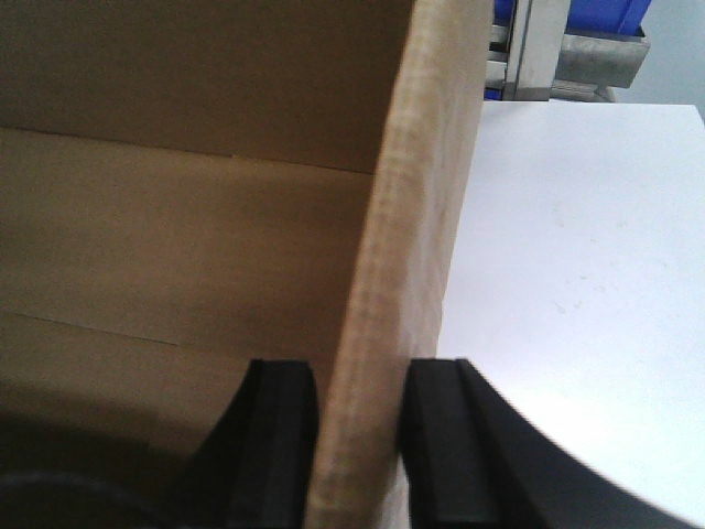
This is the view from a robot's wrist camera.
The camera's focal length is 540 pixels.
Query: For the log: distance between pixel (396, 267) and pixel (380, 288) in cm?
Result: Around 0.5 cm, point to point.
Query: For the log: distance between pixel (207, 337) and pixel (229, 272) in cm?
Result: Around 4.3 cm, point to point.
Query: For the log: distance between pixel (700, 266) and pixel (633, 366) in cm?
Result: Around 15.1 cm, point to point.
Query: Find the depth of pixel (700, 266). Report lengths in cm.
Result: Estimated at 55.2 cm.
Query: How much more distant than pixel (380, 288) is pixel (207, 337) in cm?
Result: Just about 24.4 cm.
Query: Check which of pixel (633, 366) and pixel (396, 267) is farther from the camera.
Result: That's pixel (633, 366).
